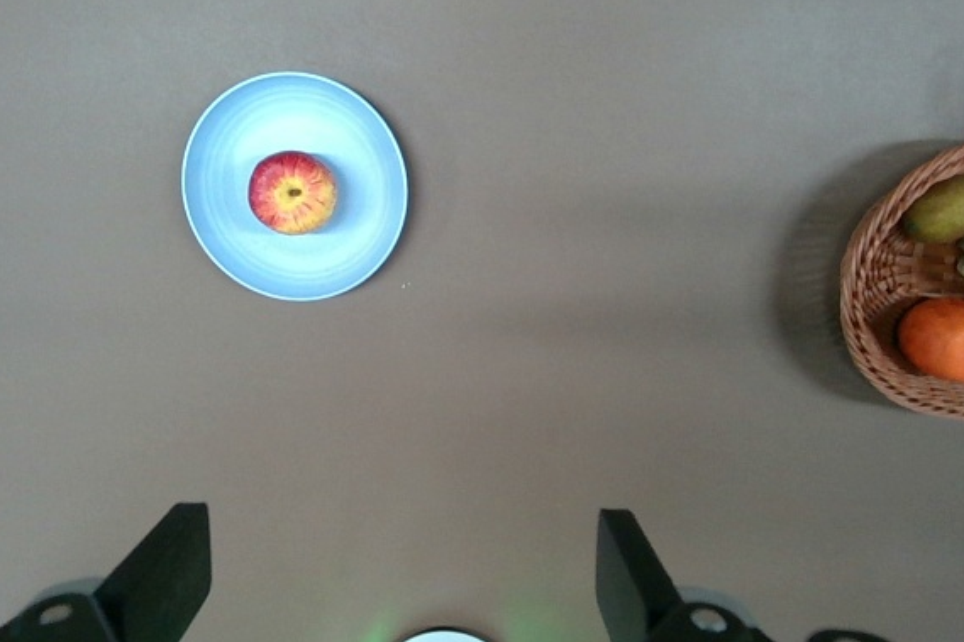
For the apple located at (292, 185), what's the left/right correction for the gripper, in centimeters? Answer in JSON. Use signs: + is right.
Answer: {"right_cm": -11.4}
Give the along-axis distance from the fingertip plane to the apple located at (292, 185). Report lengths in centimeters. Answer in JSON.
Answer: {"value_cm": 37.7}
